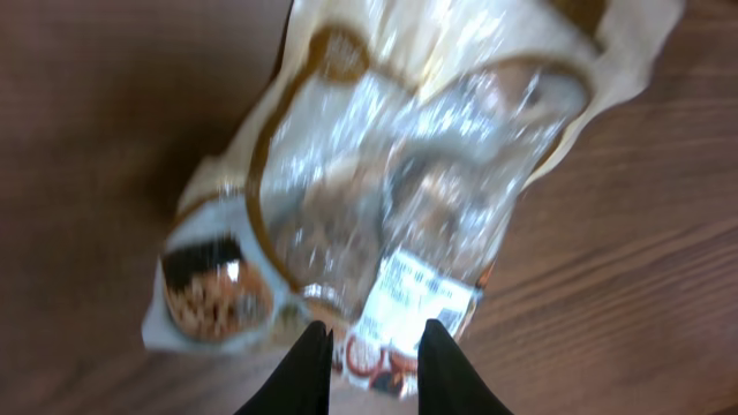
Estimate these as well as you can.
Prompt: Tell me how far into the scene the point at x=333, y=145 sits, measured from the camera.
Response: It's 14.0cm away.

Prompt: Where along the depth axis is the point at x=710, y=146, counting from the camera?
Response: 21.4cm, roughly.

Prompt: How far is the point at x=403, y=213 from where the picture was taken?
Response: I'd estimate 14.6cm.

